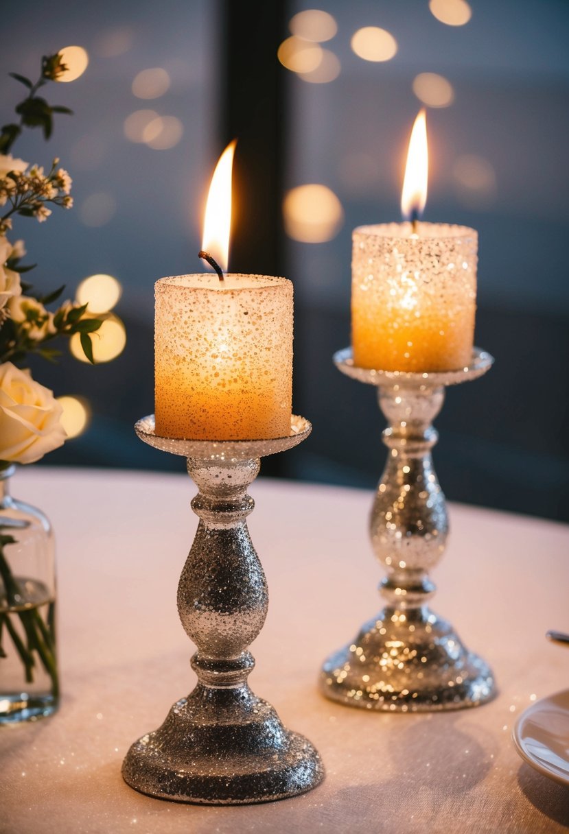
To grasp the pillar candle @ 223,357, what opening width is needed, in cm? 6.4 centimeters
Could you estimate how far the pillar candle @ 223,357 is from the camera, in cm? 87.3 centimeters
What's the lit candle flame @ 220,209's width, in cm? 1.2 centimeters
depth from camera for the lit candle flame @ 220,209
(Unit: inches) 35.7 inches
